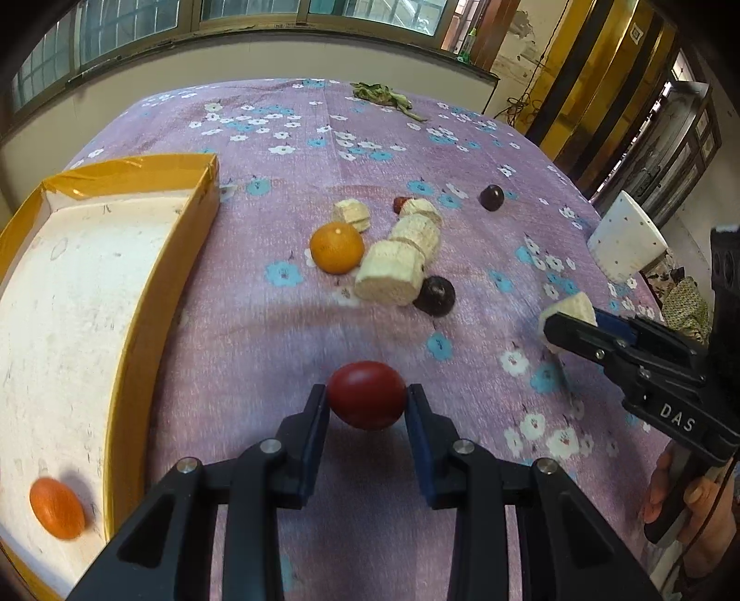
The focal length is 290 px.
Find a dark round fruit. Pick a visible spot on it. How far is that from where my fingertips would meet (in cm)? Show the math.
Where the fingertips would meet: at (364, 392), depth ≈ 13.1 cm
Dark round fruit: at (435, 295), depth ≈ 16.3 cm
Forward = object depth − fingertip depth = 16.3 − 13.1 = 3.2 cm
Right of the fingertips ≈ 4.1 cm
Down from the fingertips ≈ -4.8 cm
Distance = √(forward² + right² + down²) = √(3.2² + 4.1² + (-4.8)²) = 7.1 cm
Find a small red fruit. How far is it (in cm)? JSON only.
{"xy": [366, 395], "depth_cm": 10.5}
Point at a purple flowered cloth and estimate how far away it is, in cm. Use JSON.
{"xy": [287, 323], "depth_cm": 15.1}
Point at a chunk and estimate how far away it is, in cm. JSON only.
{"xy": [569, 311], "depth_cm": 13.4}
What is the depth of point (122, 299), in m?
0.130
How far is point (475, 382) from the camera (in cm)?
15.6
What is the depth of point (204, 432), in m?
0.112
